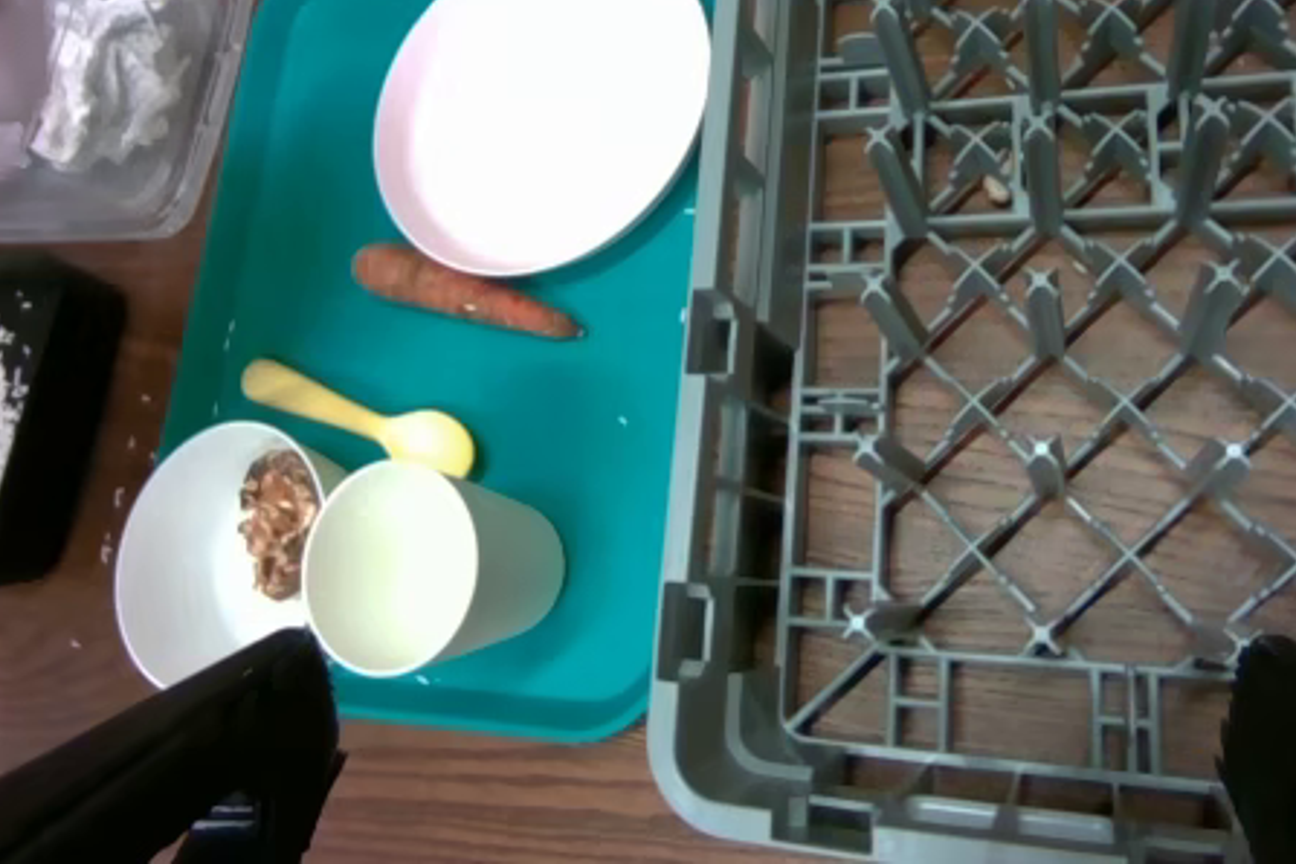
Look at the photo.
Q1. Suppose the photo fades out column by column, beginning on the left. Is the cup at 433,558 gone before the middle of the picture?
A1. yes

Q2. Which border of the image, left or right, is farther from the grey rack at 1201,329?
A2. left

